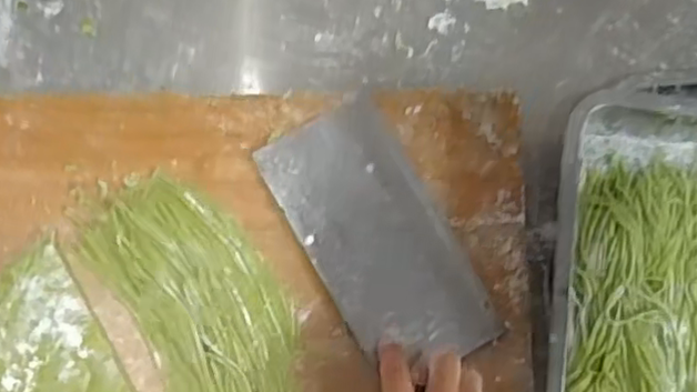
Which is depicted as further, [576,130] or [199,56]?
[199,56]

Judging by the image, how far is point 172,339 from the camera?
569 mm

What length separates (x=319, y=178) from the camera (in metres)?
0.60

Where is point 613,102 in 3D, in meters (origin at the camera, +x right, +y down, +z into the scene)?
(0.208, -0.071, 0.578)

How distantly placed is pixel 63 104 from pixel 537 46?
42.0 cm

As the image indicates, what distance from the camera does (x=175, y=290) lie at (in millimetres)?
574

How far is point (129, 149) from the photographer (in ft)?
1.97

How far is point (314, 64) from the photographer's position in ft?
2.16

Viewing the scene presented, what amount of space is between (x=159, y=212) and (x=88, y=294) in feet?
0.29

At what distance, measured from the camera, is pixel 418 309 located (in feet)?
1.95

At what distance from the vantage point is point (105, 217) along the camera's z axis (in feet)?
1.91

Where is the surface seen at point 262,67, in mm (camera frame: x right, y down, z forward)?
(-76, -110, 651)

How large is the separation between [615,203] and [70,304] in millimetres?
446

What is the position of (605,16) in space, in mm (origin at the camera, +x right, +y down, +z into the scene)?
(239, -164, 694)

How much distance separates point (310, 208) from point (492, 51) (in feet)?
0.74

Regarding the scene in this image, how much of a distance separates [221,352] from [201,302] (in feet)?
0.14

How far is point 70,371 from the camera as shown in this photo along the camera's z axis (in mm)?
550

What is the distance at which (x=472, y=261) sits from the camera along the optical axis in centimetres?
61.3

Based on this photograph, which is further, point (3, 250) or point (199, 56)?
point (199, 56)

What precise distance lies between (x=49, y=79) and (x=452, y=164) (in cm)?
35.4
